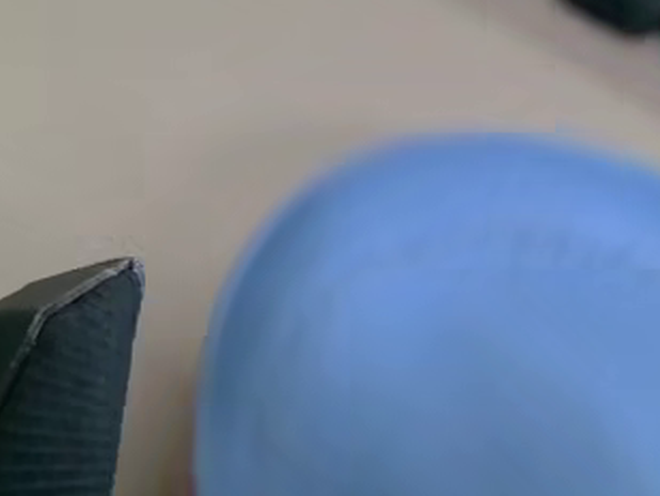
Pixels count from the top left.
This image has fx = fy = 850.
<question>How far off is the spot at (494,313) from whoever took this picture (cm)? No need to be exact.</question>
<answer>21 cm</answer>
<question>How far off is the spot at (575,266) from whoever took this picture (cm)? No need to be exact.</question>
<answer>23 cm</answer>
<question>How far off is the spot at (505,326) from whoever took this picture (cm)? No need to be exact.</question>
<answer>21 cm</answer>
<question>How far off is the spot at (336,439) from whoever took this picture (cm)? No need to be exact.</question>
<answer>17 cm</answer>
